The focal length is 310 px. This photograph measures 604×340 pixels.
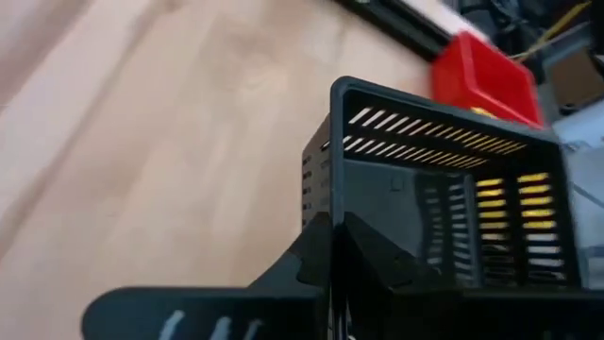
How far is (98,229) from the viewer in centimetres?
20.5

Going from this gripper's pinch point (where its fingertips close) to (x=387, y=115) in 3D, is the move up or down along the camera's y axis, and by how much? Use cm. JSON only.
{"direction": "up", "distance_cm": 4.4}

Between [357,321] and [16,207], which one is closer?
[357,321]

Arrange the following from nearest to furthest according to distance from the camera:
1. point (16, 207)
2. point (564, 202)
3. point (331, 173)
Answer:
point (331, 173), point (564, 202), point (16, 207)

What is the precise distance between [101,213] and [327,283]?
206 mm

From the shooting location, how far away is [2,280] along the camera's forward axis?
176 millimetres

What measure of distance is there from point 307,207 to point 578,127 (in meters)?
3.324

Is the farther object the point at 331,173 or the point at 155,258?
the point at 155,258

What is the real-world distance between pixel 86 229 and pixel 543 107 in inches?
131.70

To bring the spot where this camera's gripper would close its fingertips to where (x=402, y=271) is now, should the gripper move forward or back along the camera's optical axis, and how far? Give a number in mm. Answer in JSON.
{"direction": "back", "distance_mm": 46}

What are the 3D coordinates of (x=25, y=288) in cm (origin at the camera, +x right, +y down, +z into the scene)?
(-16.5, 6.9, 17.9)

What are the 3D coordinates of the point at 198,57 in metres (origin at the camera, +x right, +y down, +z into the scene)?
(-0.099, -0.108, 0.286)

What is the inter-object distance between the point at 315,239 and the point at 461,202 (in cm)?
14.6

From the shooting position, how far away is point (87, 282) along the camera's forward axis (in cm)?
19.3

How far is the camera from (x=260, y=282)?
60 mm

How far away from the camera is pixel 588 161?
2.642 meters

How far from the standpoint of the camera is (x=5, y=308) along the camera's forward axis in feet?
0.567

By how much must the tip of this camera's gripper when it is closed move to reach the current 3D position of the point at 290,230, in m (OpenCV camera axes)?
(-0.023, 0.034, 0.159)

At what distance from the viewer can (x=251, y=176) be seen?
26.9 centimetres

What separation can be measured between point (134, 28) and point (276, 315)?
308 mm

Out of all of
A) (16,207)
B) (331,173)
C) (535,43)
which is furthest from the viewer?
(535,43)

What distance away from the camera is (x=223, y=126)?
27.3 cm

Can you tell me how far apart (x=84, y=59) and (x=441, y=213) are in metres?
0.286

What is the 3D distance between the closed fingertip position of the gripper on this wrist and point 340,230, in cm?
1.6

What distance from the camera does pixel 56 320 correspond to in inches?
7.10

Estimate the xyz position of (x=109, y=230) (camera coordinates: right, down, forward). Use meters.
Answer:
(-0.133, 0.041, 0.207)

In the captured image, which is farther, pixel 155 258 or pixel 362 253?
pixel 155 258
